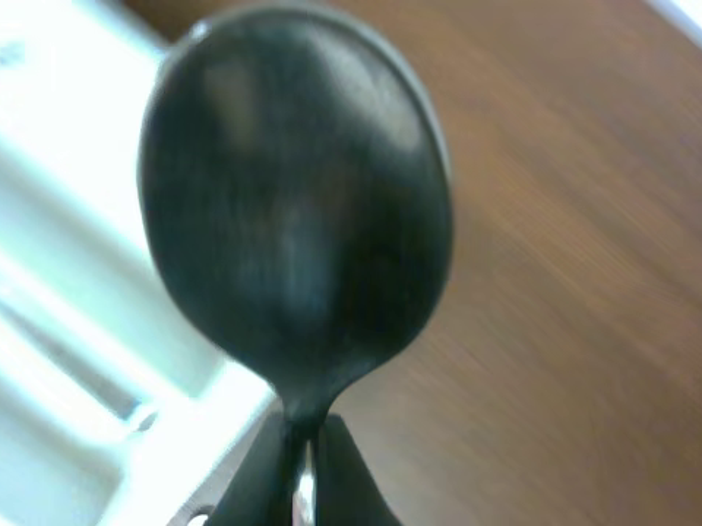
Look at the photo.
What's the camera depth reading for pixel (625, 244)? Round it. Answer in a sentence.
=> It's roughly 28 centimetres from the lens.
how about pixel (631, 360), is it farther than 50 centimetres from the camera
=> nope
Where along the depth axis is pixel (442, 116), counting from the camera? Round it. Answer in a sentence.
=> The depth is 27 centimetres.
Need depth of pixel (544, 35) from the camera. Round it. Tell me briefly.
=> 27 centimetres, roughly.
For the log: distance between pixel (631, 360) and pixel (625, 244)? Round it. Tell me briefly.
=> Estimated: 7 centimetres.
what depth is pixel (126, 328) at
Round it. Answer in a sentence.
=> That's 25 centimetres.
